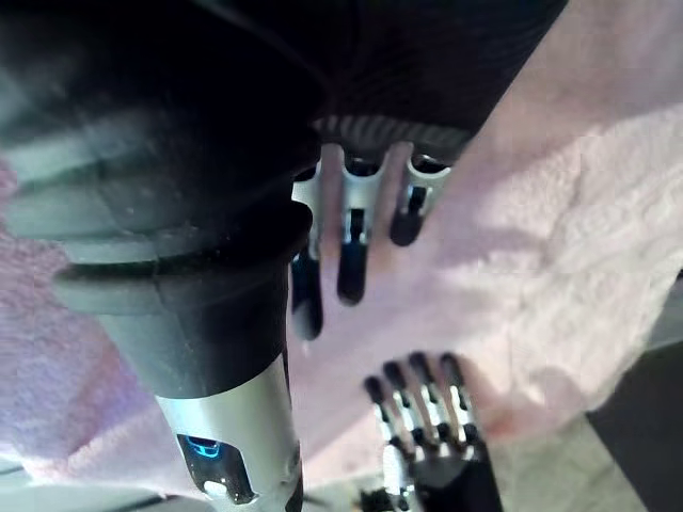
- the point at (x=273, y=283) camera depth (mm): 61
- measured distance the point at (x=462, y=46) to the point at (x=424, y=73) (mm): 8
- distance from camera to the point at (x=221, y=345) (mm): 60
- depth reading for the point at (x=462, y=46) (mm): 56
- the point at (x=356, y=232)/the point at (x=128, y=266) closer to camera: point at (x=128, y=266)
